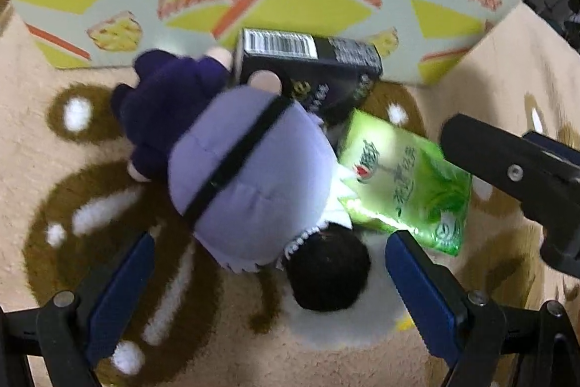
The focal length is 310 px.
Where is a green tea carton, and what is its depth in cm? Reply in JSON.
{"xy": [405, 183], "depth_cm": 13.1}
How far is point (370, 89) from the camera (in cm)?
13.8
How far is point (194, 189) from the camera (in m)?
0.104
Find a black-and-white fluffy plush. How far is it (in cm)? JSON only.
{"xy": [330, 278], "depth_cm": 10.5}
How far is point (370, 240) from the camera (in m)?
0.116
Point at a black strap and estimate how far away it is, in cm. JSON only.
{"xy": [236, 161], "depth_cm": 10.2}
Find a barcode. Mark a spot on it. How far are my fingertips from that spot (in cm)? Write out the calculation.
Where the fingertips would meet: at (270, 229), depth ≈ 13.1 cm
Barcode: at (280, 44), depth ≈ 12.3 cm
Forward = object depth - fingertip depth = 12.3 - 13.1 = -0.8 cm
Right of the fingertips ≈ 0.4 cm
Down from the fingertips ≈ -7.8 cm
Total distance = √(forward² + right² + down²) = √((-0.8)² + 0.4² + (-7.8)²) = 7.9 cm
